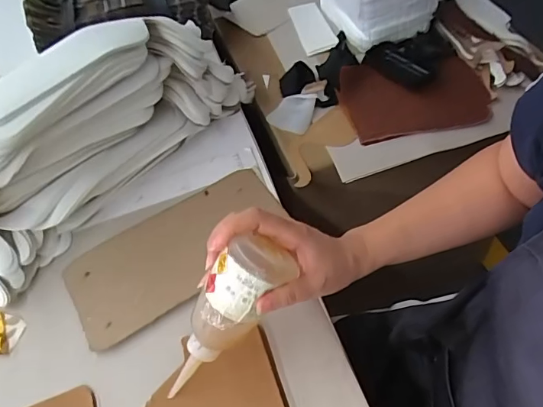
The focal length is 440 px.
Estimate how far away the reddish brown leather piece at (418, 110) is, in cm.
65.7
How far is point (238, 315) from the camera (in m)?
0.36
